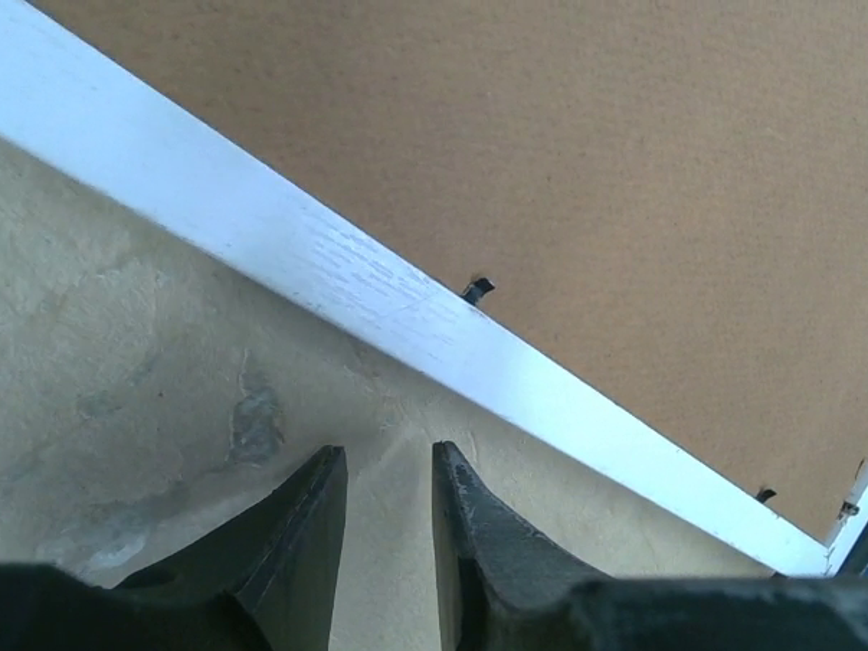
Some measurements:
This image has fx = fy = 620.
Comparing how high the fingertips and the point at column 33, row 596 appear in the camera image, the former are higher.
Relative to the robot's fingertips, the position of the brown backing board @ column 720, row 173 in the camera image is higher.
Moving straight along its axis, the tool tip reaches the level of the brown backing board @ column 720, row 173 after 72 mm.
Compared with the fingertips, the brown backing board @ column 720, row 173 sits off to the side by 92 mm to the right.
